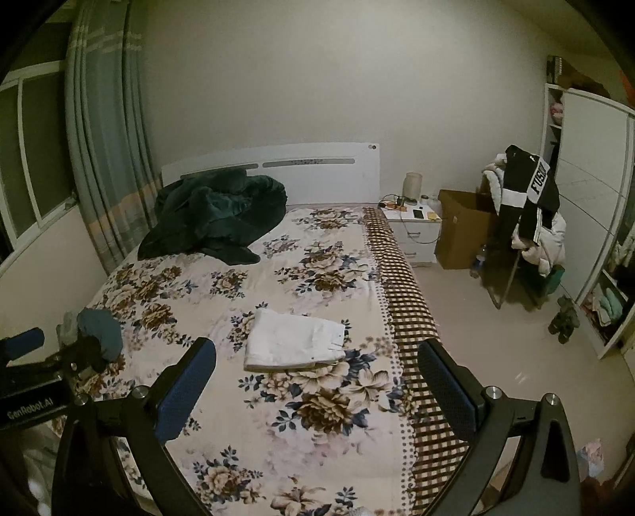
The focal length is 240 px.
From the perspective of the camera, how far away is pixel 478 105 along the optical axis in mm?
1354

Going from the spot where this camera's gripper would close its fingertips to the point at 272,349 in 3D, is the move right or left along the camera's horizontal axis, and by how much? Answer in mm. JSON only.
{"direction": "left", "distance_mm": 135}

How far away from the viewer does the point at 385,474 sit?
1.452 feet

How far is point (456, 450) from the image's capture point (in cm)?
45.3

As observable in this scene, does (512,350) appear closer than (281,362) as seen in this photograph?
No

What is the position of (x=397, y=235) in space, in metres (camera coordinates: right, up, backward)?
(0.591, 0.245, -1.694)

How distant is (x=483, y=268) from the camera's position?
172.0 centimetres

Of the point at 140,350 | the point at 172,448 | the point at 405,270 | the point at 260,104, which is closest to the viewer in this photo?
the point at 172,448

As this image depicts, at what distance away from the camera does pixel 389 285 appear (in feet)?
3.31

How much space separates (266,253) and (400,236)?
97.7 centimetres

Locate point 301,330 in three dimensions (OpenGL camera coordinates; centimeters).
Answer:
(-4.6, -20.1, -80.1)

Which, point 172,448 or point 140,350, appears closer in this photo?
point 172,448

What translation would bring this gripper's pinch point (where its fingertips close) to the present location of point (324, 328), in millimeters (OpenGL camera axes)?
(31, -159, -681)

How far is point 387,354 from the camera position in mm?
741

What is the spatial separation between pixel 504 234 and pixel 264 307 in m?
1.56

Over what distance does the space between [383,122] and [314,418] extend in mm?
1850

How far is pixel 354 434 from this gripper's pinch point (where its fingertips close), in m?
0.59

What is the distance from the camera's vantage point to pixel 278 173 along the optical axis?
1750mm

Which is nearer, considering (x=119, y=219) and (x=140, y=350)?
(x=140, y=350)

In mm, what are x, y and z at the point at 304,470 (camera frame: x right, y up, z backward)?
(-27, -516, -479)

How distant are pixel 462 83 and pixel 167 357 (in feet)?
8.34

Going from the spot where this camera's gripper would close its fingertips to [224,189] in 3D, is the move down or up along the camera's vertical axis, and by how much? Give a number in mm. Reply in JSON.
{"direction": "up", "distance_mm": 549}

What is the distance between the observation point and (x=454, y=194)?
1.82 m

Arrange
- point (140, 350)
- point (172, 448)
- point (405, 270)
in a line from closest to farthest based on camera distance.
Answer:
point (172, 448) < point (140, 350) < point (405, 270)

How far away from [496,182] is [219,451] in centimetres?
208.2

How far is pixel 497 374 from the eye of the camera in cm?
107.3

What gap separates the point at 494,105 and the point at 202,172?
2.56 m
